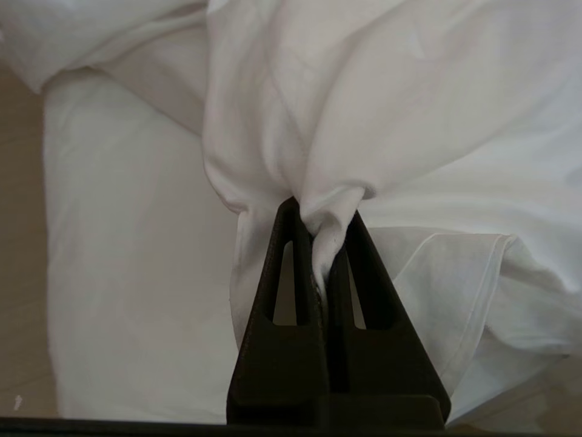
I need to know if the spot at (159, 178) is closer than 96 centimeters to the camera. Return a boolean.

true

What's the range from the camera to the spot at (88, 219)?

40.2 centimeters

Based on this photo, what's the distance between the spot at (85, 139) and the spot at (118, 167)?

7.3 centimeters

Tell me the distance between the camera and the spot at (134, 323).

34.3 centimeters

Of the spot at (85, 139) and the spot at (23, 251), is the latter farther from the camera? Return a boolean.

true

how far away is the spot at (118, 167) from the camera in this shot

43.3 centimeters

